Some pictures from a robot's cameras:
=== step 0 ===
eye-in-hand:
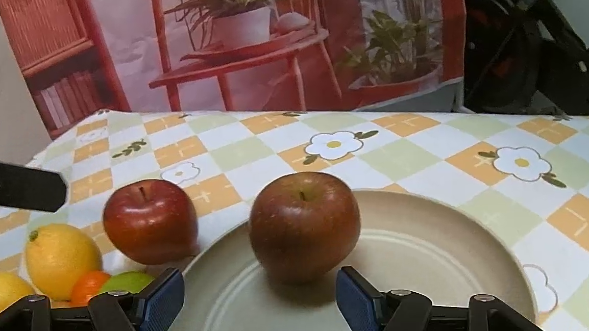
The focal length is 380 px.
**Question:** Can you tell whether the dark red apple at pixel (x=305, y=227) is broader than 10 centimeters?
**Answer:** No

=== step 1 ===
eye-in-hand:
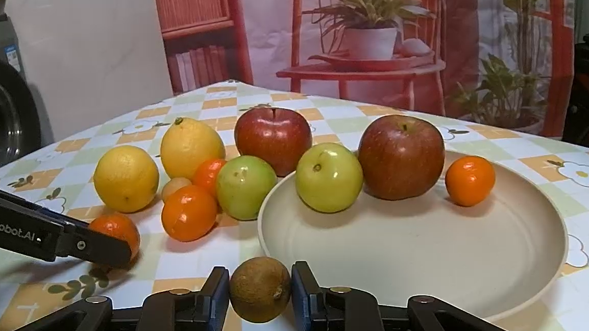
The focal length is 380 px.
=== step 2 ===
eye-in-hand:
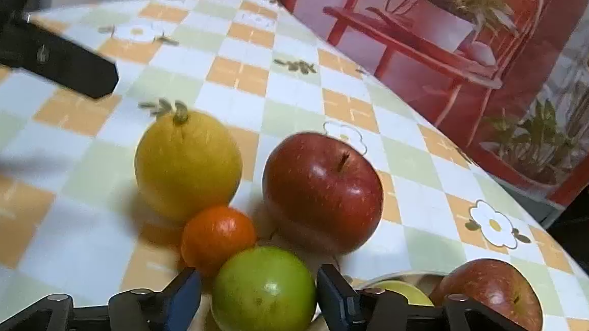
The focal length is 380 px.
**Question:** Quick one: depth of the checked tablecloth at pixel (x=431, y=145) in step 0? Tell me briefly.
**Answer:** Close to 32.7 centimeters.

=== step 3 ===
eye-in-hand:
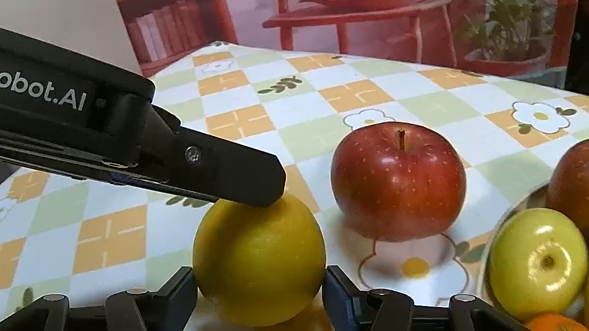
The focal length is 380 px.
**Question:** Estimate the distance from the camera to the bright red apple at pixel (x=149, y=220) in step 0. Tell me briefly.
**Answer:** 23.8 centimeters or so.

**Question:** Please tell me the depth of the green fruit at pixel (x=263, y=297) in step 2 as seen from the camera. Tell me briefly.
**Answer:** Depth: 14.1 centimeters.

